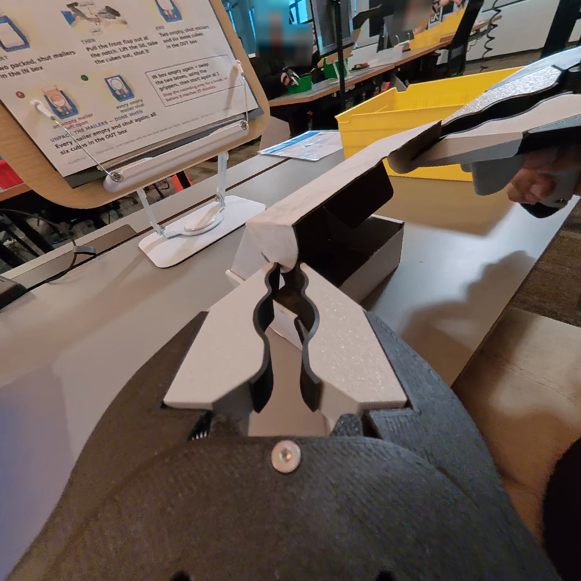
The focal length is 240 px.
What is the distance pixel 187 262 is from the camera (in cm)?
38.9

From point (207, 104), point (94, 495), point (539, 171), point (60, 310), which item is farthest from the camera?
point (60, 310)

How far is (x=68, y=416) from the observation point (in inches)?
8.97

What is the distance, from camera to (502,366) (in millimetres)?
252

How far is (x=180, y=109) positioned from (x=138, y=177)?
0.111 metres

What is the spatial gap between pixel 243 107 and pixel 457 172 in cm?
34.0

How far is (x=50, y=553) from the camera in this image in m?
0.041

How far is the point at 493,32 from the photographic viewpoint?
4.500m

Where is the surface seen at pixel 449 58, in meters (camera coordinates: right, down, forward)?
(1.774, -2.591, 2.719)

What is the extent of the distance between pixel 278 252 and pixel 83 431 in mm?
238

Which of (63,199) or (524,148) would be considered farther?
(63,199)

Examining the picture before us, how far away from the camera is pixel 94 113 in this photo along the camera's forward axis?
0.279m

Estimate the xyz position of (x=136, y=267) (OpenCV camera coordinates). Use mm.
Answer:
(-263, -40, 417)

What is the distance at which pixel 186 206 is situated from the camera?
1.915ft

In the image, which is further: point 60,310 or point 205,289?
point 60,310

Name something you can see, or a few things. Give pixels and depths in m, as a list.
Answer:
- table [94,314]: 0.340 m

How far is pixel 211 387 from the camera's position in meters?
0.068

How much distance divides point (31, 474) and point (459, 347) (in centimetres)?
35.8
